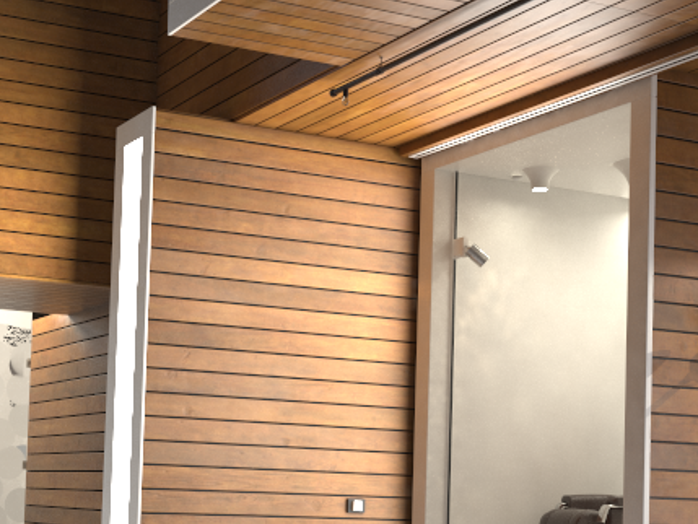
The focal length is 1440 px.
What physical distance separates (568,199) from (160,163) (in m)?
2.70

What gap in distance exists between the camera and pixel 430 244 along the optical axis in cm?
874

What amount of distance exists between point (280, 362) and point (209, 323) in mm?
499

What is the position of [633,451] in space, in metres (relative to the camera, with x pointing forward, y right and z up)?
(6.98, 1.36, -0.91)

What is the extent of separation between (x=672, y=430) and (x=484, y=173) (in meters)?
2.41

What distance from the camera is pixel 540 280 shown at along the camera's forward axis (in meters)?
9.09

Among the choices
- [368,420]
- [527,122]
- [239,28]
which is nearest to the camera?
[239,28]

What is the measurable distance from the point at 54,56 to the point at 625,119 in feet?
11.9

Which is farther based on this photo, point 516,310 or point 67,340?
point 67,340

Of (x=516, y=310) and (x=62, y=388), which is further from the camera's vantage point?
(x=62, y=388)

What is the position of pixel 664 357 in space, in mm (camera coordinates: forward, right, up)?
(7053, 1506, -464)

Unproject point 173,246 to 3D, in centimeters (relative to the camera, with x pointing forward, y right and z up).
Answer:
(806, -98, 9)

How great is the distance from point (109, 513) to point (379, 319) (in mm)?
1980

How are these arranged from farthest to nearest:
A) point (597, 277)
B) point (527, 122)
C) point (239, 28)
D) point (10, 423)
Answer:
point (10, 423), point (597, 277), point (527, 122), point (239, 28)

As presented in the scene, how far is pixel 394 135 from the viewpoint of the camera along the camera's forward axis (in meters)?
8.64

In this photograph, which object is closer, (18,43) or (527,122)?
(527,122)

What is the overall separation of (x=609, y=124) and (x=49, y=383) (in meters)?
5.05

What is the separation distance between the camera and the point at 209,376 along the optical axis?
8.07m

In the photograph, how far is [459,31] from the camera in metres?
6.52

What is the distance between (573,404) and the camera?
358 inches

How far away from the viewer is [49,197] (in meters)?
8.97

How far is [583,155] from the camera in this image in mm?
8409

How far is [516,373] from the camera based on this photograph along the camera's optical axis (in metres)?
8.92
